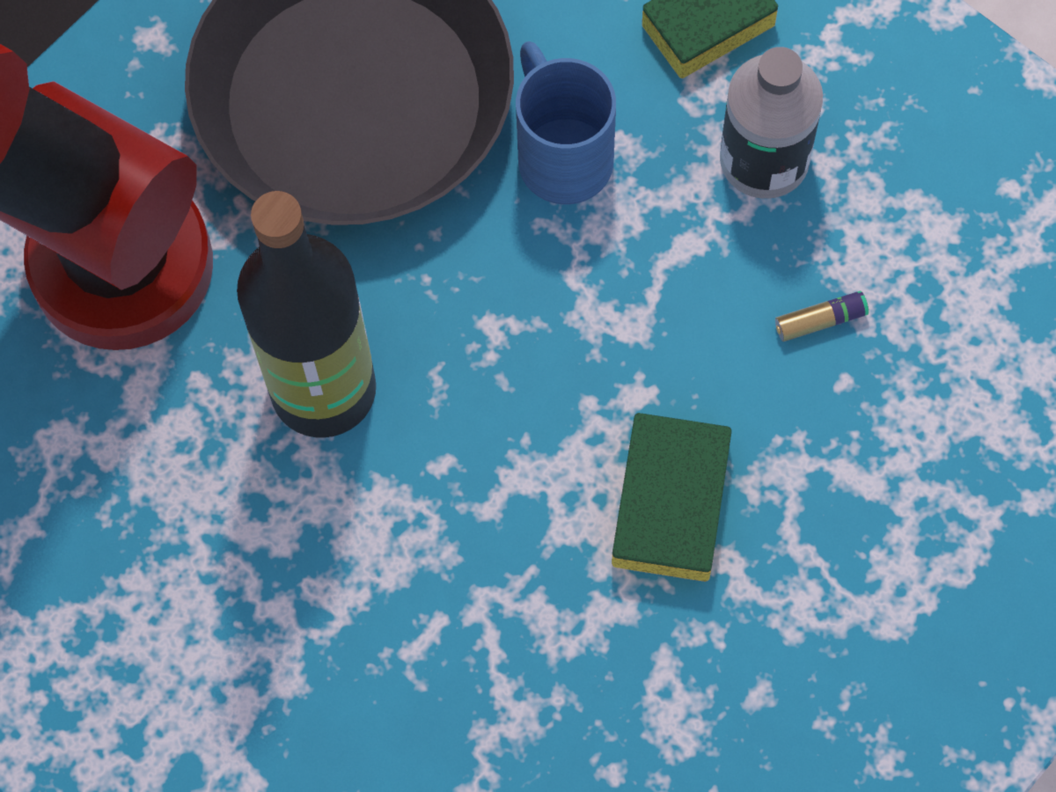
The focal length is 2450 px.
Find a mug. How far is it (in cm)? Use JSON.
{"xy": [564, 118], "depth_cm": 181.1}
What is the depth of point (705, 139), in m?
1.809
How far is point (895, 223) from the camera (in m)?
1.784
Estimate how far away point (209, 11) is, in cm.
180.1
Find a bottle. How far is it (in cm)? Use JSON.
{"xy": [770, 124], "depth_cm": 169.3}
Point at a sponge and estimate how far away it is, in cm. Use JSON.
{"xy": [704, 28], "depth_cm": 180.7}
